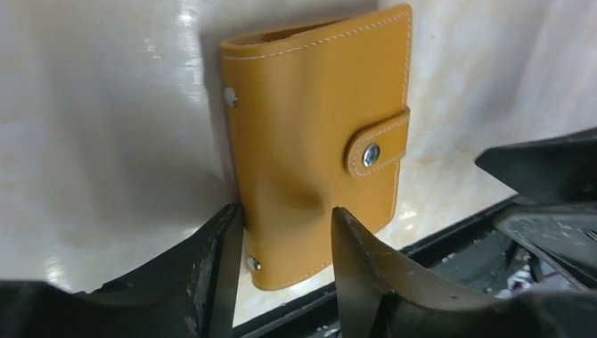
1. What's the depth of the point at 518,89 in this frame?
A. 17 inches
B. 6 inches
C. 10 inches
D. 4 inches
C
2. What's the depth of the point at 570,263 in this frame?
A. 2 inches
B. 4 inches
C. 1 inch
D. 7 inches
D
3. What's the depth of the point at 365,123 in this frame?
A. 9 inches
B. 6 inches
B
